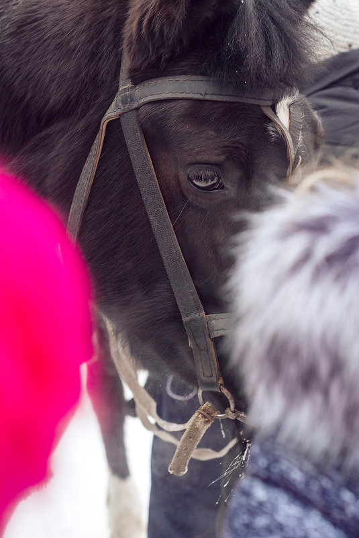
The width across the leather strap at x=172, y=257 works out to 2.0 cm.
The estimated depth of the bridle from the camera is 71.7 cm.
The breadth of the bridle is about 24.1 cm.
Based on the photo, the length of the leather strap at x=172, y=257 is estimated at 31.1 cm.
